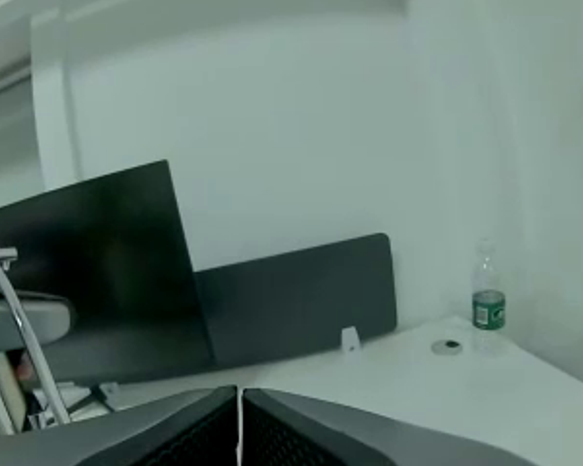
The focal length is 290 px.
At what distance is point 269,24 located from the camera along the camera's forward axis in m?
0.63

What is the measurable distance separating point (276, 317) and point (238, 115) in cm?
45.5

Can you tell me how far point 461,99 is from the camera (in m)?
0.64

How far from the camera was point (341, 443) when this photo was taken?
0.223 ft

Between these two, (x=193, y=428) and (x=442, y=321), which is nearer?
(x=193, y=428)

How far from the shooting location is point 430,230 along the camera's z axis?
28.53 inches

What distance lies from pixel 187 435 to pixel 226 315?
0.55 meters

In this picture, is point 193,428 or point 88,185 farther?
point 88,185

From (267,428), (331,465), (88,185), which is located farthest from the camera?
(88,185)

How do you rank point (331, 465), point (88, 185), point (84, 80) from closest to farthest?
point (331, 465) → point (88, 185) → point (84, 80)

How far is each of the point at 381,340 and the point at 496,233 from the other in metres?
0.37

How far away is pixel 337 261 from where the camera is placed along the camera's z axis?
626 millimetres

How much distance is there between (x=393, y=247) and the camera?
2.328 ft

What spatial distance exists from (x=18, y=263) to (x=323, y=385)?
1.977ft

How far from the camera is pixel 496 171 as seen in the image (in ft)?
2.03

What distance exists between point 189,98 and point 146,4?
29.4 centimetres

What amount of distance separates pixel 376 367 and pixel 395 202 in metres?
0.38

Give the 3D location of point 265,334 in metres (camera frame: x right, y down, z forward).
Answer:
(-0.053, 0.221, 0.616)

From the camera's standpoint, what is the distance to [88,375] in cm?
42.1

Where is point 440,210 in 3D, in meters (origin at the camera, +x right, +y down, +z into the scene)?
(0.378, -0.056, 0.726)

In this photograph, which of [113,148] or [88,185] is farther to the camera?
[113,148]

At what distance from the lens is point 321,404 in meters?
0.09

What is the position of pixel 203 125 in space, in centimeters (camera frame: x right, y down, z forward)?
(-19.3, -24.5, 61.7)
